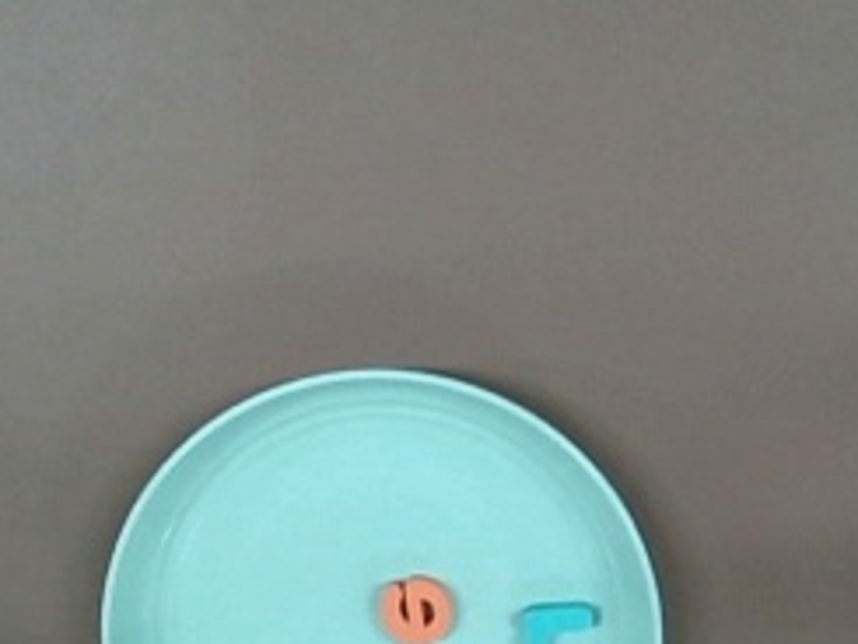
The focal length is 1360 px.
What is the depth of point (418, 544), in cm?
49.0
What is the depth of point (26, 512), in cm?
50.1
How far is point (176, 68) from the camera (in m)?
0.468
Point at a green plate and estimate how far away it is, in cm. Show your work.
Position in the image: (334, 488)
Edge pixels: (103, 637), (660, 637)
Apparent size = 660 - 103 = 557 px
Real size: about 19.7 cm
Depth = focal length * real size / apparent size = 1360 * 19.7 / 557 = 48.1 cm
